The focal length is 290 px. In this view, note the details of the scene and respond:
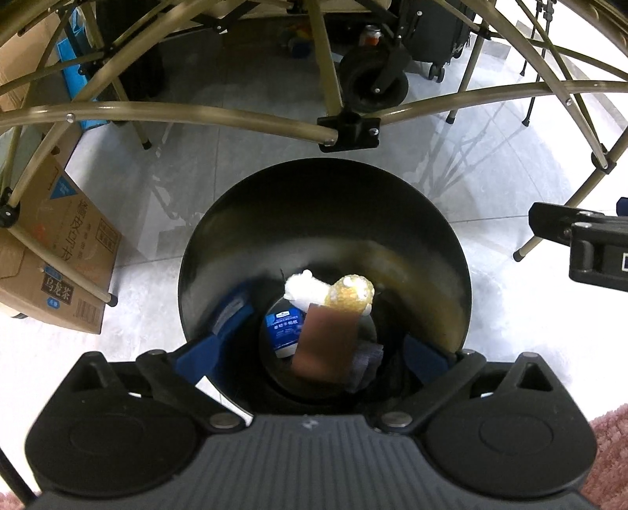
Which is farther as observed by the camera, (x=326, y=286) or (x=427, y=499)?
(x=326, y=286)

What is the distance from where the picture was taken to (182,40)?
3.146ft

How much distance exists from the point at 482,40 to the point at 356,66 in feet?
1.04

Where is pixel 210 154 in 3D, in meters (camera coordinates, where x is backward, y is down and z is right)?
(-0.627, -0.255, -0.241)

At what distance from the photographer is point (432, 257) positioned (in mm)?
250

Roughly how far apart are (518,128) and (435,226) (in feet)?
2.81

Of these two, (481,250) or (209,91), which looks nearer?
(481,250)

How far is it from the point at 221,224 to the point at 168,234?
36.5cm

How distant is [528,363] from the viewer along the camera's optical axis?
0.249 ft

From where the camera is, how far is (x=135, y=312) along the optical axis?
0.47m

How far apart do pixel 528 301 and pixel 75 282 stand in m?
0.84

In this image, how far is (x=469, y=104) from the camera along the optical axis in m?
0.19

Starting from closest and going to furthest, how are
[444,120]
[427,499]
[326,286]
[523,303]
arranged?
[427,499]
[326,286]
[523,303]
[444,120]

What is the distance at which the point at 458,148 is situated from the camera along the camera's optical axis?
2.126 ft

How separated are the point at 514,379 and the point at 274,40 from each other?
123.1 centimetres

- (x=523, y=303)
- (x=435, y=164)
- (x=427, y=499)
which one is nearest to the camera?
(x=427, y=499)

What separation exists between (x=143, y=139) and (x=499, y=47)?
1.59 m

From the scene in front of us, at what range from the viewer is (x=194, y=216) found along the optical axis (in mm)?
556

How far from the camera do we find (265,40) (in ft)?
2.94

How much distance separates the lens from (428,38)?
2.033 feet

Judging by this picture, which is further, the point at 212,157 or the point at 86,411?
the point at 212,157

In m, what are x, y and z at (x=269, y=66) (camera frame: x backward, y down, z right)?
(-0.802, -0.650, -0.141)

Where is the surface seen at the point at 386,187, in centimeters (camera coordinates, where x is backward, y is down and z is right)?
(-25.2, -6.8, 6.6)
